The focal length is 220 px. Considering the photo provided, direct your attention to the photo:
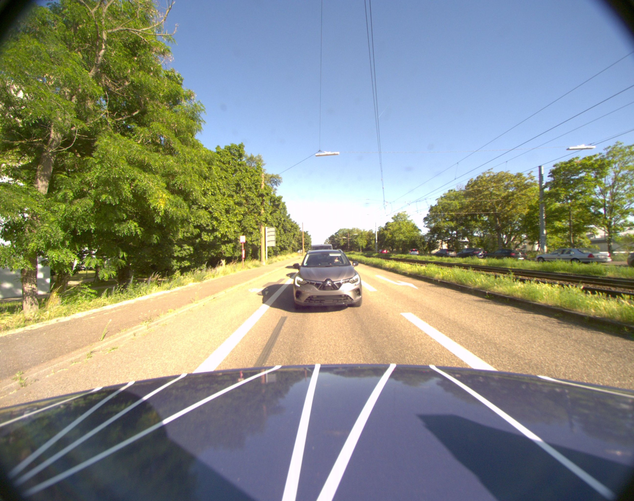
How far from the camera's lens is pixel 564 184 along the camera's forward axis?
24.1 m

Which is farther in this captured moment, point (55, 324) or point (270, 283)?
point (270, 283)

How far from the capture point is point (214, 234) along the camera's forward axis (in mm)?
12074

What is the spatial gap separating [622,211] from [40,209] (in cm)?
4276

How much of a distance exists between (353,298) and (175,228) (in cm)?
666

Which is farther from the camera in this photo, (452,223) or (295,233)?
(295,233)

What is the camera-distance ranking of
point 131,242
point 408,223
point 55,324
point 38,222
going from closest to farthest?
point 55,324 < point 38,222 < point 131,242 < point 408,223

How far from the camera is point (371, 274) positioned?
14370 mm

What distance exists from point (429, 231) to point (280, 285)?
53.0m

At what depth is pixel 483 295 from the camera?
22.3 ft

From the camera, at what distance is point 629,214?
2353 centimetres

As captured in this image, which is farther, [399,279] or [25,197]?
[399,279]

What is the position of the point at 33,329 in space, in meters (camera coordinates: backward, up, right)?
(-5.18, -1.77, -6.61)

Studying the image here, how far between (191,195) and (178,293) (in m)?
4.58

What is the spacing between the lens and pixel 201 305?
7148 millimetres

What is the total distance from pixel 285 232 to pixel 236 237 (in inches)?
1074

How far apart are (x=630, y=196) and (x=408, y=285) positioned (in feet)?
99.3

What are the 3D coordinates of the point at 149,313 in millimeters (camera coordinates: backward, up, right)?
(-6287, -1706, -4755)

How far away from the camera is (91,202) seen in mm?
6273

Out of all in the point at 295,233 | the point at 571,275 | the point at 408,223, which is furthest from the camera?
the point at 408,223

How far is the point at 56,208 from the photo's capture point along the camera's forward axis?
5648 mm

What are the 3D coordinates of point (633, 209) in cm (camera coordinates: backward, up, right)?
(-2356, 463, 3333)

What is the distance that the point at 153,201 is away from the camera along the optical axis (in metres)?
5.49
